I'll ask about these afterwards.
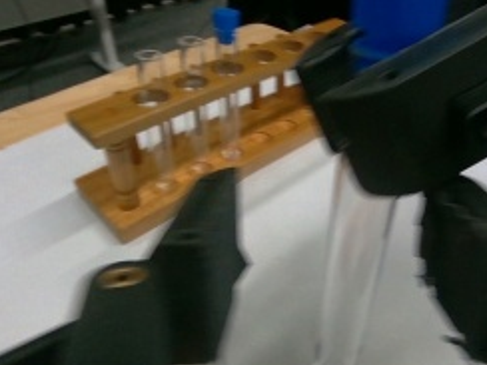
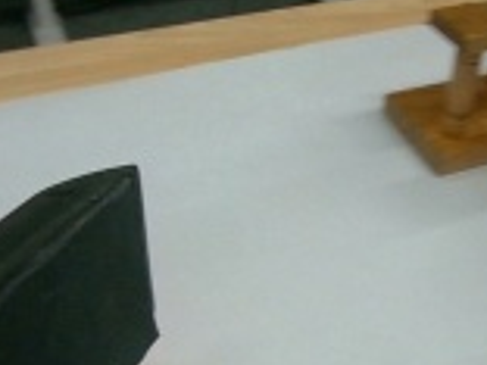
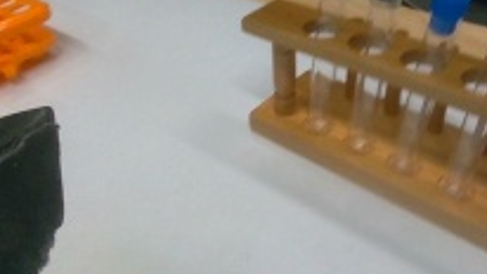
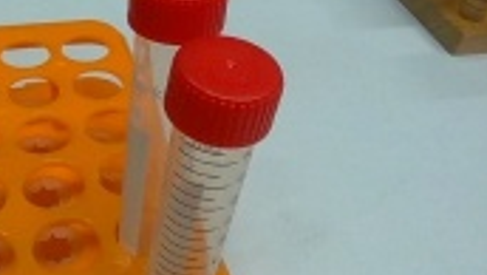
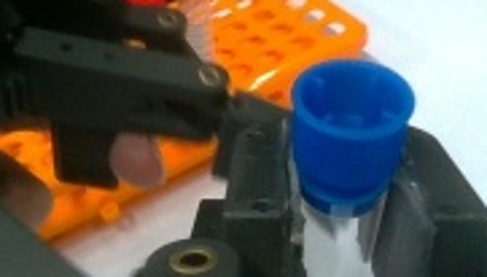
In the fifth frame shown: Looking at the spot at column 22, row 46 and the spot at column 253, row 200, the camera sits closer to the spot at column 253, row 200.
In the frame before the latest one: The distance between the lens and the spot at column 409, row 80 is 337 mm.
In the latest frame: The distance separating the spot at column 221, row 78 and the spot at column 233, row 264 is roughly 84 mm.
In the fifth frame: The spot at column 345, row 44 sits 356 mm from the camera.
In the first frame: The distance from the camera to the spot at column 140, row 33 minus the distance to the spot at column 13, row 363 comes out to 2112 mm.
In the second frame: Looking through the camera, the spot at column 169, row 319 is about 297 mm away.
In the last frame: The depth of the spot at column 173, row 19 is 158 mm.
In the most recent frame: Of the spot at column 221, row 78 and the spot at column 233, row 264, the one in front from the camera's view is the spot at column 233, row 264.
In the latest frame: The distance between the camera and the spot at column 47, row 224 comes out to 323 mm.
